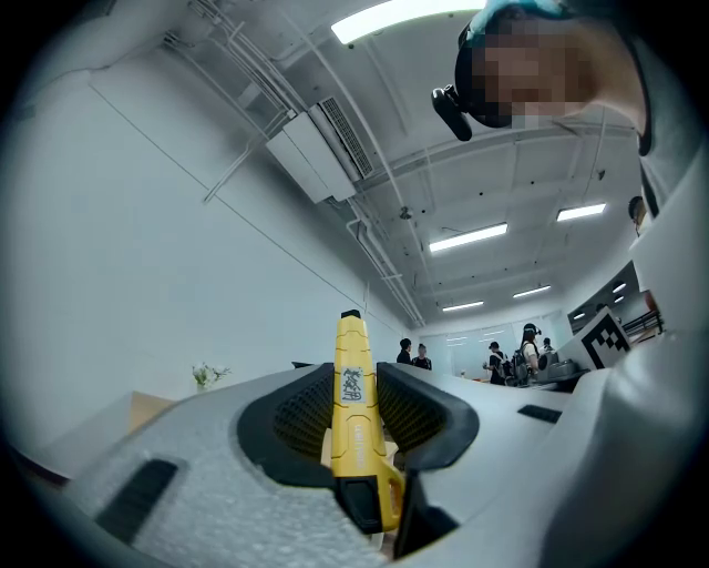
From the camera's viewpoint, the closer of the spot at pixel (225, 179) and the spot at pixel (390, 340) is the spot at pixel (225, 179).
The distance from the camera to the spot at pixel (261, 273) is 127 centimeters.
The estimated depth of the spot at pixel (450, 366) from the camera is 432 centimeters.
